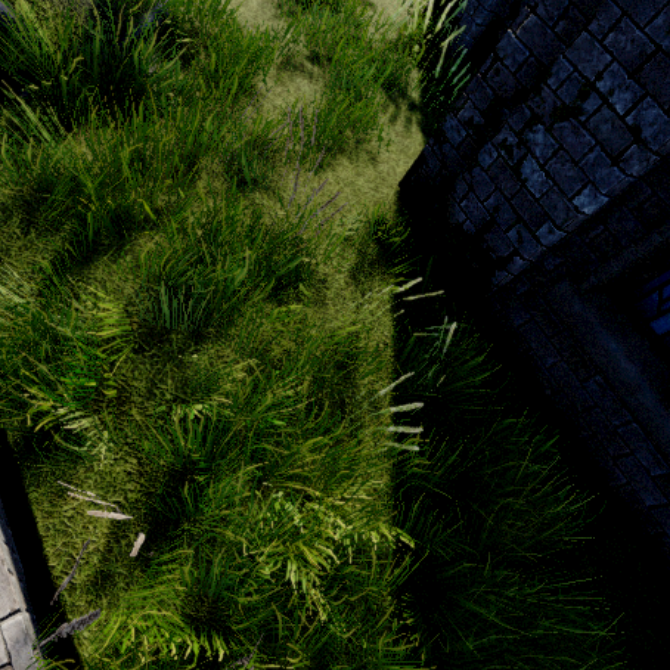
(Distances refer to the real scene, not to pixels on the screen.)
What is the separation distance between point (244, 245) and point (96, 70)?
6.20 feet

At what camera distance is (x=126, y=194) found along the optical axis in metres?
3.19

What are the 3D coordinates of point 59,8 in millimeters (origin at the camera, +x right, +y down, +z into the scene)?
(-2311, -2738, 3837)

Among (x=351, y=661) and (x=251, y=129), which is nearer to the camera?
(x=351, y=661)

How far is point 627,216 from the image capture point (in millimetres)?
3460

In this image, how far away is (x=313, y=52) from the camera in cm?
569

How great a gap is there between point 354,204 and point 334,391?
6.79 feet

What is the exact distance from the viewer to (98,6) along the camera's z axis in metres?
3.99

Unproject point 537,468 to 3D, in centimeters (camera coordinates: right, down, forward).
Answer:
(139, 92, 332)

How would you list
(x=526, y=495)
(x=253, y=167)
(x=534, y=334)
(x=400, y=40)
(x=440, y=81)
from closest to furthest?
(x=526, y=495), (x=253, y=167), (x=534, y=334), (x=400, y=40), (x=440, y=81)

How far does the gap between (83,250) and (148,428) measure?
135 centimetres

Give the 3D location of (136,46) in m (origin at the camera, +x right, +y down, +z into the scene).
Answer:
(-1.74, -2.52, 4.03)

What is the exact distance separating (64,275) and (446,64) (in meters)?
5.85

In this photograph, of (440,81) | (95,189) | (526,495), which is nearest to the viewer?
(95,189)

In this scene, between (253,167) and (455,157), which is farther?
(455,157)

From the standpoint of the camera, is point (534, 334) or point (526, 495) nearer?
point (526, 495)

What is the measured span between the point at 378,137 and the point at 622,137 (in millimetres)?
2587

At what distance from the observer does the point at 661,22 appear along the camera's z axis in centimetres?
284

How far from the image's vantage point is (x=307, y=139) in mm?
4486

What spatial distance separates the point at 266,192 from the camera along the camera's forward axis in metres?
4.23

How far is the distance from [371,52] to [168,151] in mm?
3047

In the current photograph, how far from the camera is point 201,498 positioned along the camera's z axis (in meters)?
2.66

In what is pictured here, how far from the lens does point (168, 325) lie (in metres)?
3.18
